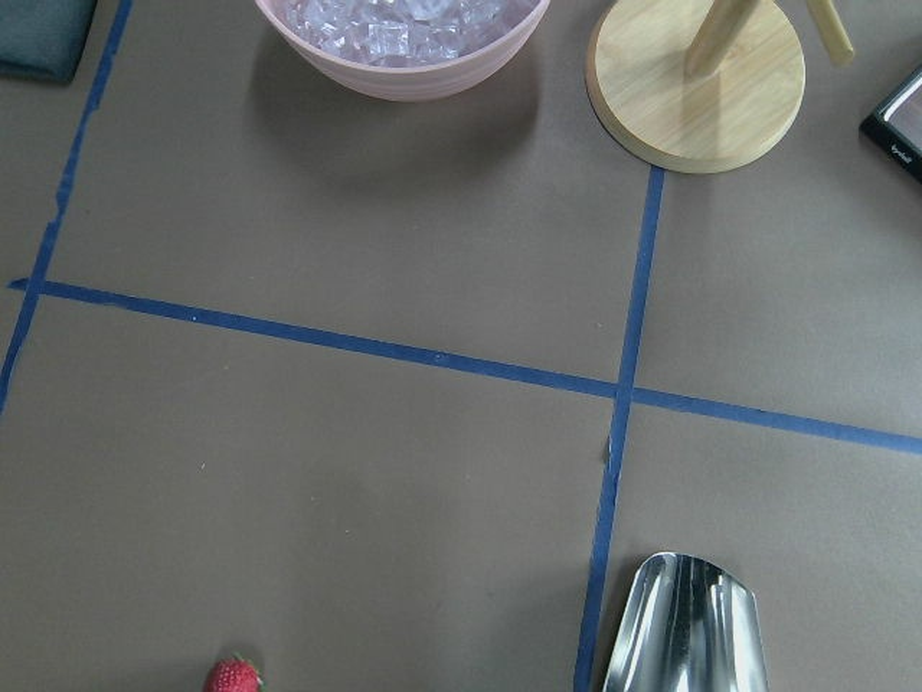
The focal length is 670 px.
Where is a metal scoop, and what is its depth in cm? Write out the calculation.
Location: (689, 637)
Endpoints: (621, 622), (757, 622)
Apparent span = 757 − 621 = 136 px
Real span ≈ 8.0 cm
Distance from the camera = focal length × real span ÷ apparent span = 670 × 8.0 ÷ 136 = 39.4 cm
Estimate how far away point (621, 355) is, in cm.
43.3
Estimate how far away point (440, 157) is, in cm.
45.9
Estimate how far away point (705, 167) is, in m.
0.450
